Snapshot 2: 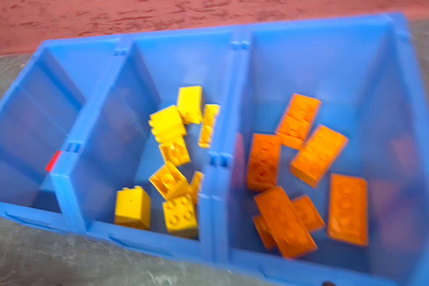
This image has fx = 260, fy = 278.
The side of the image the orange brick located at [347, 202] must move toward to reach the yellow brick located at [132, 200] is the left.
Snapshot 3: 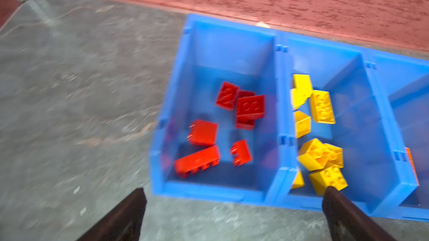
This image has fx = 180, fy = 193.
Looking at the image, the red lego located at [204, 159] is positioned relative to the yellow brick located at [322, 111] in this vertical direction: down.
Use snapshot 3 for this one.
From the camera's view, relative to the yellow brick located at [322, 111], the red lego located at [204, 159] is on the left.
